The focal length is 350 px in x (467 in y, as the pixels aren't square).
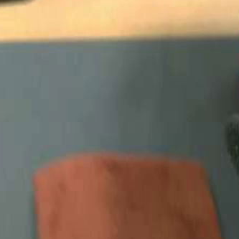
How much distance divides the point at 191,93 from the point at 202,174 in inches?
4.12

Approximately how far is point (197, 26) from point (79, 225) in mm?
306

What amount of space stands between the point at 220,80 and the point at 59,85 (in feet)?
0.551

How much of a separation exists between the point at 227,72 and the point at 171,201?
17.4cm

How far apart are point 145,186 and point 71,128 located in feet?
0.368

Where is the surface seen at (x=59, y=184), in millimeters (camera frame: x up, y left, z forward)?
(-35, 43, 250)

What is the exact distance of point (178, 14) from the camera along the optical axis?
49.5 centimetres

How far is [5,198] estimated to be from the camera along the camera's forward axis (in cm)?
28.6

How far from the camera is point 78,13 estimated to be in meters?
0.536

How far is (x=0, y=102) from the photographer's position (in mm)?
386

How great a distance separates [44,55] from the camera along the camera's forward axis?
45.2cm

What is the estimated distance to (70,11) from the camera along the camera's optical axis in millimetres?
544

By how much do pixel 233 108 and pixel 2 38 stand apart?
1.078ft

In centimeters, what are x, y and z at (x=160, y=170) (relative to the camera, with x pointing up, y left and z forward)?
(-2.8, -2.9, 27.2)

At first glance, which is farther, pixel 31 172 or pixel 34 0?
pixel 34 0

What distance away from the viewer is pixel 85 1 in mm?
565

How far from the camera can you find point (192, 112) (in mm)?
347

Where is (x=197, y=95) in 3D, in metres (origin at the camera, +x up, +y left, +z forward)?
(0.017, -0.074, 0.364)

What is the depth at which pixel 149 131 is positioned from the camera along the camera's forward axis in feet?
1.091
